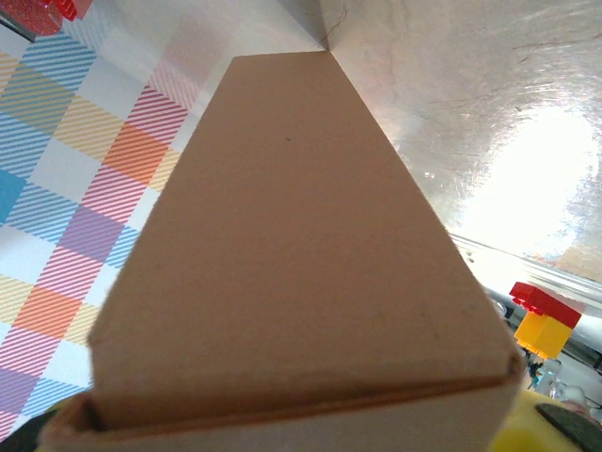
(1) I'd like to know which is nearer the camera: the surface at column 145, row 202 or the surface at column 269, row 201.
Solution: The surface at column 269, row 201.
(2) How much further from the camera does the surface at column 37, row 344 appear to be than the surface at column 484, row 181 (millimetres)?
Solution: Approx. 515 mm.
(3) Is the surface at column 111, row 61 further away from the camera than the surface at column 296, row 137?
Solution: Yes.
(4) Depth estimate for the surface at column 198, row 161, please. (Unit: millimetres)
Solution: Approx. 78 mm.
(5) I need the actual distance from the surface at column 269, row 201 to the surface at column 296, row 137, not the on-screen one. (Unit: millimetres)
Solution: Approx. 26 mm.
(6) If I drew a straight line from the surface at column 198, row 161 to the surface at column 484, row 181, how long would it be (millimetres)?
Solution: Approx. 169 mm.
